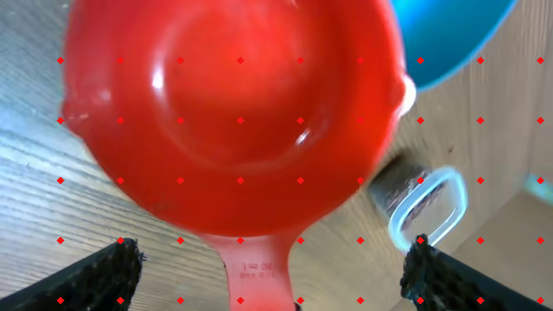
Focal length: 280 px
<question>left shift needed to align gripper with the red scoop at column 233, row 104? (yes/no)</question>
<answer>Yes</answer>
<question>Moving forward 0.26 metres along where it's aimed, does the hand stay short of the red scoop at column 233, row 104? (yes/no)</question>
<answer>No</answer>
